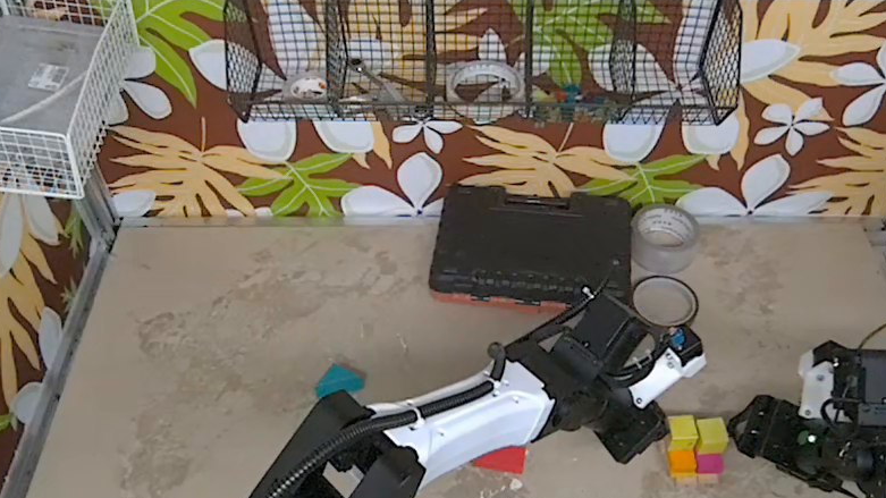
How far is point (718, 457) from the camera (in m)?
0.94
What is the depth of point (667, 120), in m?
1.12
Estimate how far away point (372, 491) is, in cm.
55.3
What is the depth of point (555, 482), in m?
0.96
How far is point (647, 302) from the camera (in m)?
1.13
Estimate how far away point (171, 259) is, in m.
1.19
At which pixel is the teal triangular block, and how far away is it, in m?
(336, 378), 1.036 m
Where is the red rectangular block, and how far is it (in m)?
(512, 459), 0.986 m
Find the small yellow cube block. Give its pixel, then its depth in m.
(712, 439), 0.928 m
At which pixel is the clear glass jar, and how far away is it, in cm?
(663, 238), 120.2 cm
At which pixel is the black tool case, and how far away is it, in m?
(497, 246), 1.149 m
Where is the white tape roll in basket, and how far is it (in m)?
(480, 78), 1.000 m
